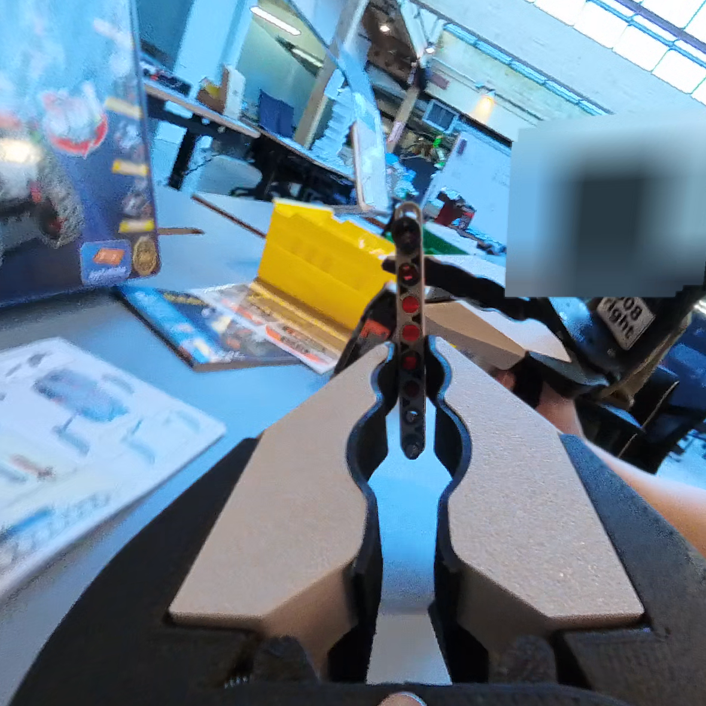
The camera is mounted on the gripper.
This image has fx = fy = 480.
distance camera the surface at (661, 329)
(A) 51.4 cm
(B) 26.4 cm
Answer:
B
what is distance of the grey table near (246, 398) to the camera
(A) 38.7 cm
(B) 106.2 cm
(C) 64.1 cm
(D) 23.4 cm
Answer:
A
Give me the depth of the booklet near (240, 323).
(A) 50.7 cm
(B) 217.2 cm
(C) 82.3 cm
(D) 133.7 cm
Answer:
A
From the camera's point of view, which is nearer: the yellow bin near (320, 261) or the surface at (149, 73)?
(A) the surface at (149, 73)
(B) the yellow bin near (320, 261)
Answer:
B
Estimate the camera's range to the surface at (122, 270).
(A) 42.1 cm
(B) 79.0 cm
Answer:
A
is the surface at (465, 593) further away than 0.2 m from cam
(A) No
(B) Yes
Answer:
A
